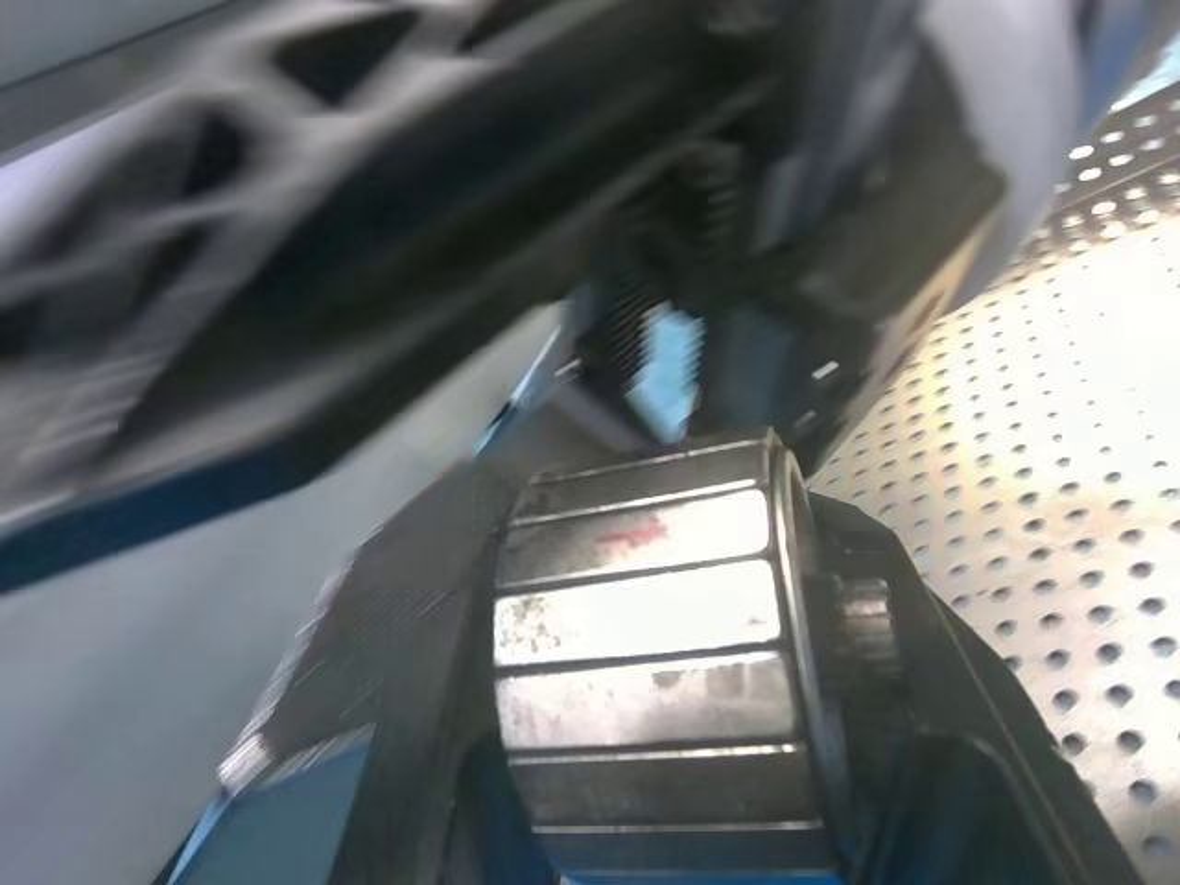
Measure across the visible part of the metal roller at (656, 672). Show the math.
Physical span: about 2.7 cm
Endpoints: (497, 695), (793, 654)
Span in pixels = sqrt((793 - 497)^2 + (695 - 654)^2) = 299 px
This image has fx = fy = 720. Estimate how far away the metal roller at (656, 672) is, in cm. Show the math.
Distance = focal length * physical span / span in pixels = 720 * 2.7 / 299 = 6.5 cm
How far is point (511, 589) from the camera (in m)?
0.072
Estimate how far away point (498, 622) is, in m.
0.070
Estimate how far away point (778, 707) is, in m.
0.061
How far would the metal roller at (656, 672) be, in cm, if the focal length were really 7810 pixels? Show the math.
Distance = focal length * physical span / span in pixels = 7810 * 2.7 / 299 = 70.5 cm
